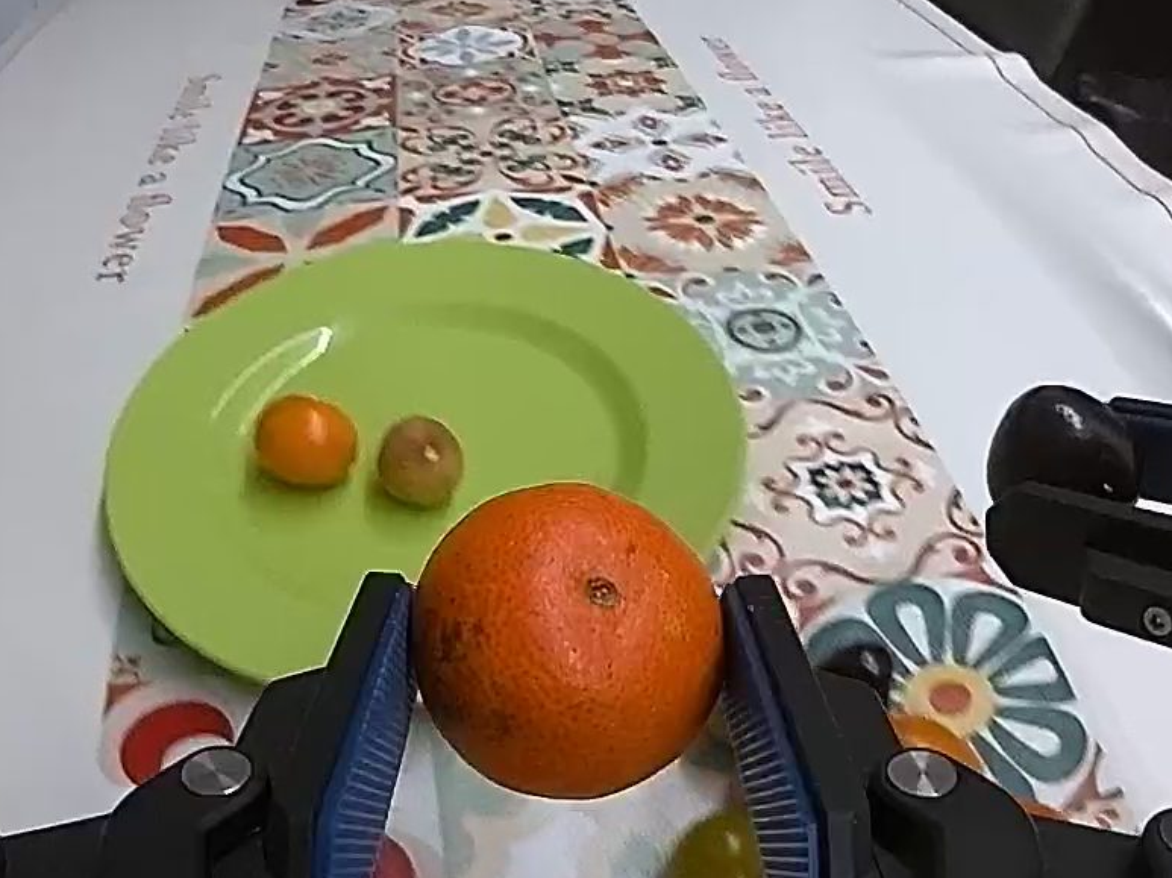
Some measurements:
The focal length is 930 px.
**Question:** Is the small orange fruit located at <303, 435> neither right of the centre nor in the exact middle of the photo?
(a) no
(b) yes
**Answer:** (b)

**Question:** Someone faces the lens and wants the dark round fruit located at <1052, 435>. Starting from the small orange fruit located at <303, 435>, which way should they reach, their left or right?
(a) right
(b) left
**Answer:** (b)

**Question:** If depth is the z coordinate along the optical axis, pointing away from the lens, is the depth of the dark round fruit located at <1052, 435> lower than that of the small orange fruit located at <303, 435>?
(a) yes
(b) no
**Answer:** (a)

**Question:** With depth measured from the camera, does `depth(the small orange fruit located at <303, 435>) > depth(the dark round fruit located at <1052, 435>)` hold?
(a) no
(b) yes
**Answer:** (b)

